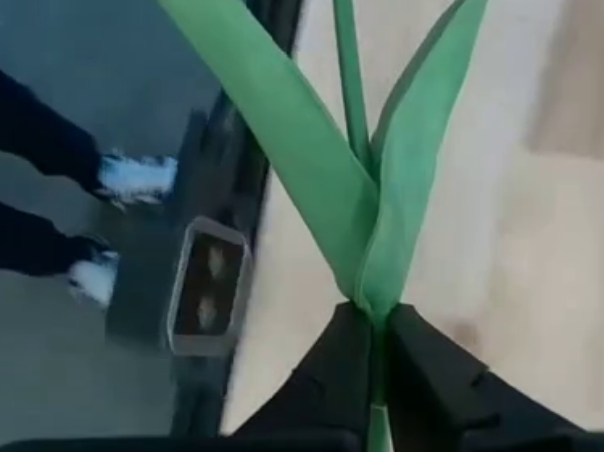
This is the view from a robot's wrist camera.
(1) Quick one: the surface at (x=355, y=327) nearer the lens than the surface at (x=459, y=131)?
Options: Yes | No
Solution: Yes
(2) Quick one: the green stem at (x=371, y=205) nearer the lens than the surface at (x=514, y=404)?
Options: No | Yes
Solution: No
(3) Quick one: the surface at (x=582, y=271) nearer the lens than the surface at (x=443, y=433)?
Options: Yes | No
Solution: No
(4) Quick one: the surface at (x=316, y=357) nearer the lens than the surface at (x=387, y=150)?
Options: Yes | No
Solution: Yes
